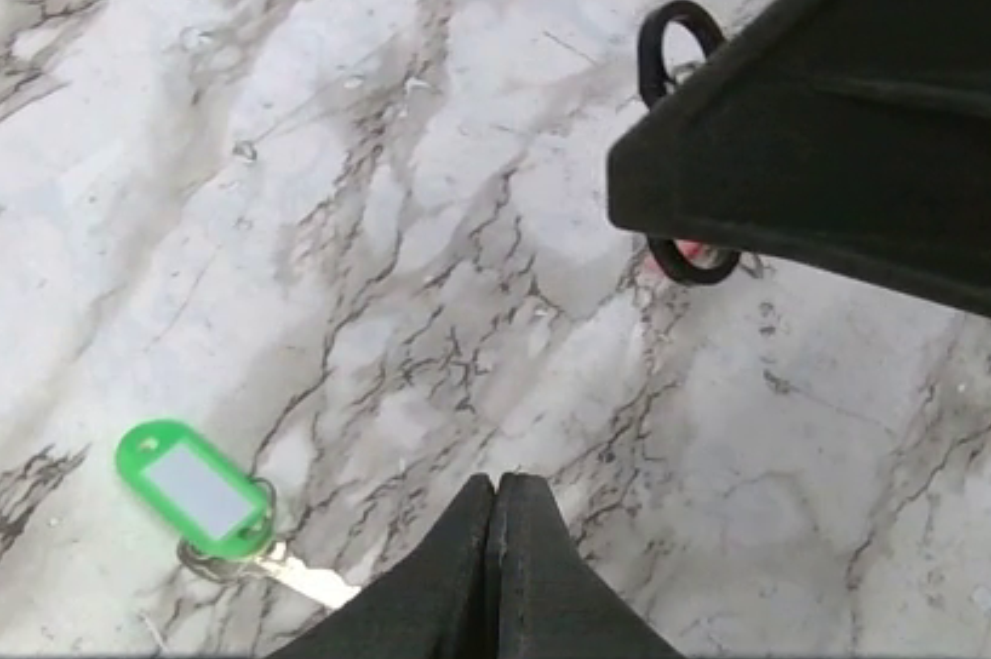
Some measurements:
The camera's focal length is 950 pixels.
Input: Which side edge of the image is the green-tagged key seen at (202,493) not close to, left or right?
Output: Right
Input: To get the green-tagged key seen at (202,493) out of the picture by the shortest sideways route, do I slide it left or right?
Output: Left
